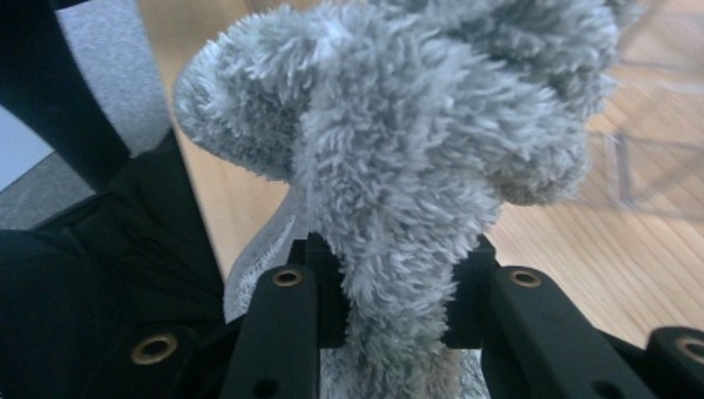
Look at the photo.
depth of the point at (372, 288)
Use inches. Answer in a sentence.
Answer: The point at (372, 288) lies at roughly 2.9 inches from the camera.
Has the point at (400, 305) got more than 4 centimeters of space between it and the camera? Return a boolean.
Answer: True
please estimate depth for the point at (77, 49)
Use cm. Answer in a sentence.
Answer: From where the picture was taken, the point at (77, 49) is about 118.0 centimeters away.
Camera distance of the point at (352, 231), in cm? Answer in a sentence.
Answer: In this image, the depth of the point at (352, 231) is roughly 7.3 centimeters.
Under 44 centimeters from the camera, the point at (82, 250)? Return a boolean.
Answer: True
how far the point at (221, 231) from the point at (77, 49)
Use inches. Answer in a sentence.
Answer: Between the point at (221, 231) and the point at (77, 49), the distance is 55.0 inches.
